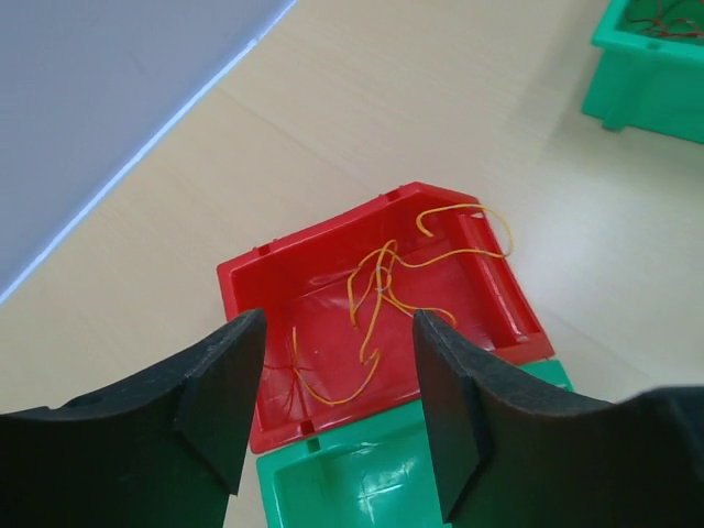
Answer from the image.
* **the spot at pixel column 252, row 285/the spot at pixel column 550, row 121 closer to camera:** spot at pixel column 252, row 285
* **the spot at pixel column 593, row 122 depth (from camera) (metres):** 0.334
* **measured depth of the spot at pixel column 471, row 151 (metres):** 0.351
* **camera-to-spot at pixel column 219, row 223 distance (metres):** 0.383
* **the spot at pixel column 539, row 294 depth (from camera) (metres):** 0.301
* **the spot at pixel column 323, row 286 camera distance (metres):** 0.330
